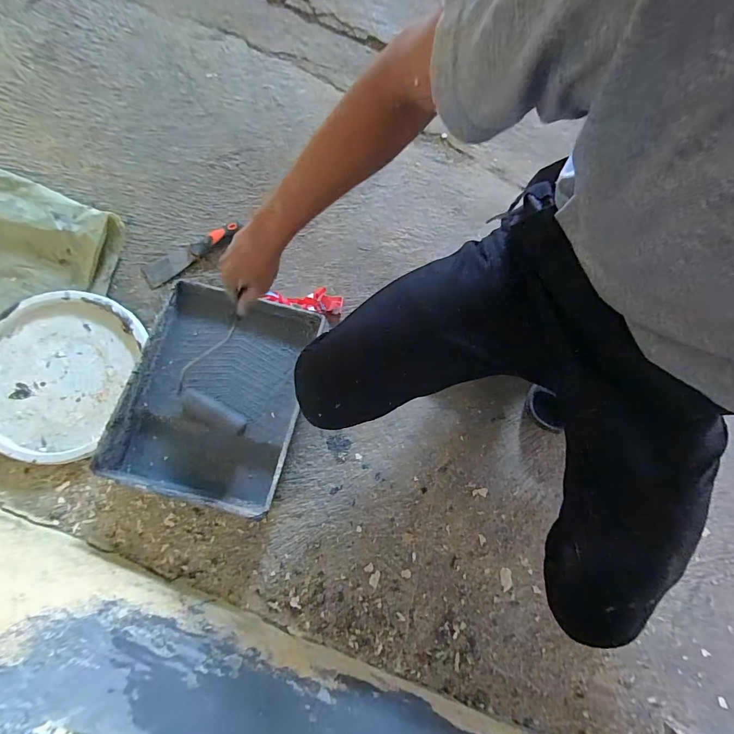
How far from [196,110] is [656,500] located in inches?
42.34

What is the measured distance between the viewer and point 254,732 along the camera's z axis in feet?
1.40

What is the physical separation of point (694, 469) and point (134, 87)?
121.9 cm

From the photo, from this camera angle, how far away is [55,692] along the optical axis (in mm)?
376

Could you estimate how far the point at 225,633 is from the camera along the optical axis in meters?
0.56

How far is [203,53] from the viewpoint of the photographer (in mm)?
845

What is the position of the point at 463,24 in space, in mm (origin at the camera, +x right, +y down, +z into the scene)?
(52, -186, 211)

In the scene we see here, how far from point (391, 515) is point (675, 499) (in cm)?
40.4

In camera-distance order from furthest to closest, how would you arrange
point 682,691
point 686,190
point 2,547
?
point 682,691, point 2,547, point 686,190

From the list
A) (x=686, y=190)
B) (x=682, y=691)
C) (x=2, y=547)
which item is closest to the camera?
(x=686, y=190)

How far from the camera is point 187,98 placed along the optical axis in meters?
0.83

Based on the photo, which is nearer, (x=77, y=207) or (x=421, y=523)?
(x=421, y=523)

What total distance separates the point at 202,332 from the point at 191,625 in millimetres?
456

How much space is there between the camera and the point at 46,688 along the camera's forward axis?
377mm

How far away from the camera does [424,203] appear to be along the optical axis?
2.619 ft

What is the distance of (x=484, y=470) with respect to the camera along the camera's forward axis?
70.1 centimetres

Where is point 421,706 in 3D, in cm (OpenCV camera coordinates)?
(8.0, 49.9, 57.0)

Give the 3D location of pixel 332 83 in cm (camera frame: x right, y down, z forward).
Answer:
(-7.4, -61.9, 84.9)

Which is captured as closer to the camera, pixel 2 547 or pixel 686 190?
pixel 686 190

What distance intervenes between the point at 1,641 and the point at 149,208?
2.332 feet

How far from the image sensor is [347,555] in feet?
2.17

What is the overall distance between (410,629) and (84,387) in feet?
2.31
